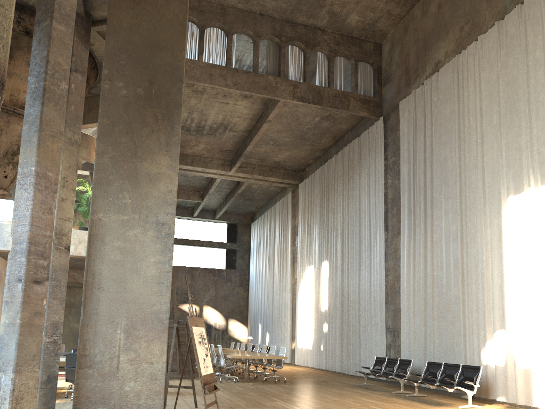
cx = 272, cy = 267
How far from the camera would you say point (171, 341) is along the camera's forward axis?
8.33 meters

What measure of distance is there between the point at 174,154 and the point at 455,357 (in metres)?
8.47

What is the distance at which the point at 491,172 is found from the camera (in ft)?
35.0

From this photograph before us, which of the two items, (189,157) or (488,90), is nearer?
(488,90)

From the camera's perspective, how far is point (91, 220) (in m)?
6.06

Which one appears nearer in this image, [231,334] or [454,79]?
[454,79]

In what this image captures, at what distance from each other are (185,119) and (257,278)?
1281 centimetres

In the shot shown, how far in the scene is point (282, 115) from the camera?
56.5 ft

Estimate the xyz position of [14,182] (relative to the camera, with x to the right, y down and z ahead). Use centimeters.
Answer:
(-461, -153, 837)

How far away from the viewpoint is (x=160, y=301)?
619cm

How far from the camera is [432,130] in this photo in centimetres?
1297

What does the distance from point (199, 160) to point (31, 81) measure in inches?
635

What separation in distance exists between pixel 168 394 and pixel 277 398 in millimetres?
2338

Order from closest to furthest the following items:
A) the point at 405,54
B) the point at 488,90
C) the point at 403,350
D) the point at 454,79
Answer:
the point at 488,90
the point at 454,79
the point at 403,350
the point at 405,54

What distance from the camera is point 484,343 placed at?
415 inches

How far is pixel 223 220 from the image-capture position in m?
30.8

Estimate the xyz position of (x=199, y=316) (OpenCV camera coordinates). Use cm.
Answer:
(-464, 312, 2989)

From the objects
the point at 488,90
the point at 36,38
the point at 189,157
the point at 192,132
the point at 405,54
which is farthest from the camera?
the point at 189,157

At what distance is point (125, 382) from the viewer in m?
5.93

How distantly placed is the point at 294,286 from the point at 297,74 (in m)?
10.4

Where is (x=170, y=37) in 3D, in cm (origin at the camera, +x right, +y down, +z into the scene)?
(-147, -330, 672)

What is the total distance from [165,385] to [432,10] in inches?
504

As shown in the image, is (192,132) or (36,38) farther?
(192,132)
